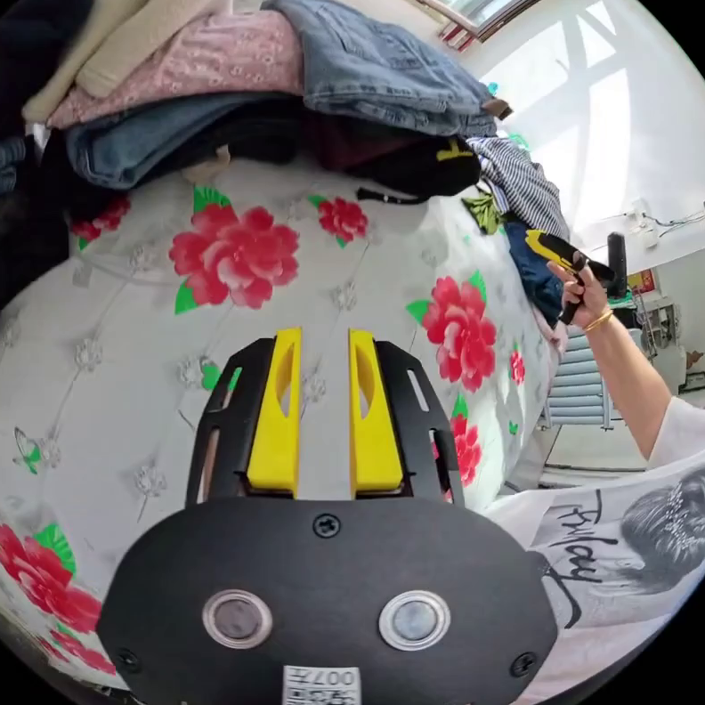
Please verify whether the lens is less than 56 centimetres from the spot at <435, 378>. Yes
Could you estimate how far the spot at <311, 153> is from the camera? 30 centimetres
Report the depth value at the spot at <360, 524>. 5 centimetres
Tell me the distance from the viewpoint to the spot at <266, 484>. 6 centimetres
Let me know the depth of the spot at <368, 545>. 5 centimetres
